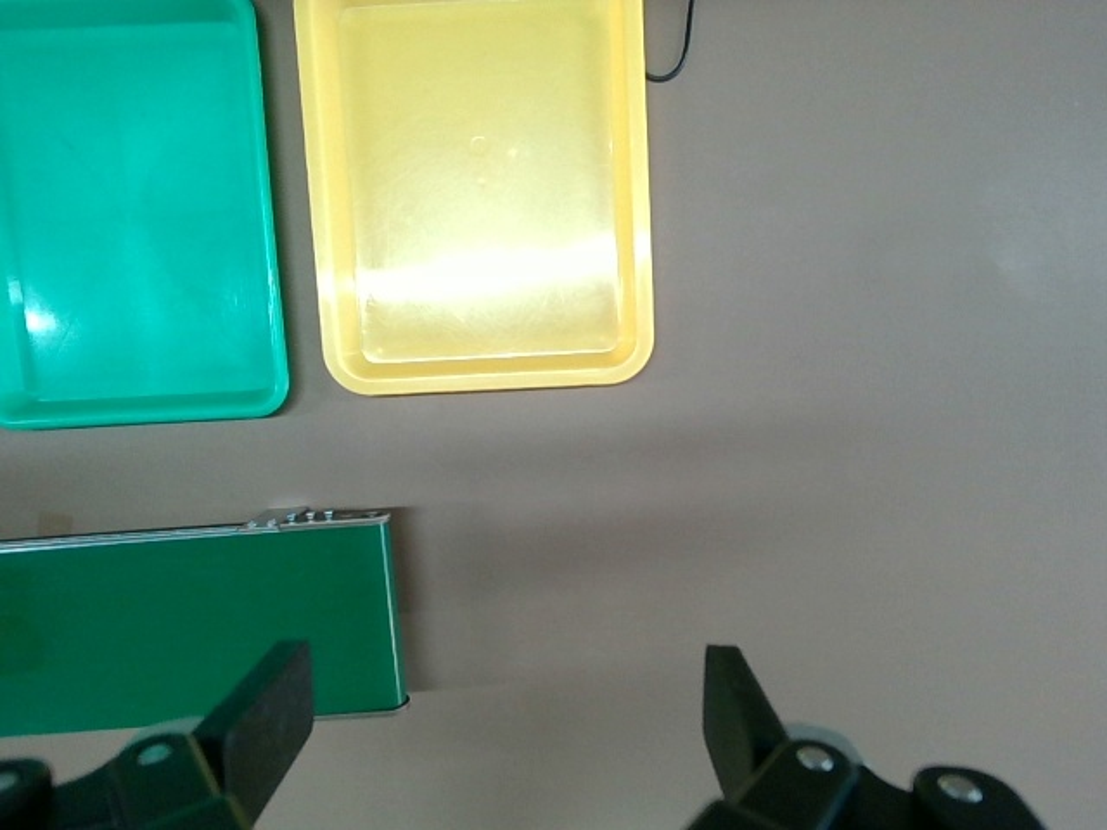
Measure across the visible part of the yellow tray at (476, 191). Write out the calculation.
Real size ≈ 26.5 cm
Edges: (310, 199), (649, 188)
Apparent size = √((649 − 310)² + (199 − 188)²) = 339 px
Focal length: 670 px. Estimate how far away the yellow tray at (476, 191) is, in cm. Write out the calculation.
Depth = focal length × real size ÷ apparent size = 670 × 26.5 ÷ 339 = 52.4 cm
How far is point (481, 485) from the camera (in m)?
0.573
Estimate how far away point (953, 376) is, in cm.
56.8
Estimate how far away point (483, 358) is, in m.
0.560
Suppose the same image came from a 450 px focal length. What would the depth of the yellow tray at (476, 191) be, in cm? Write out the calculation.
Depth = focal length × real size ÷ apparent size = 450 × 26.5 ÷ 339 = 35.2 cm
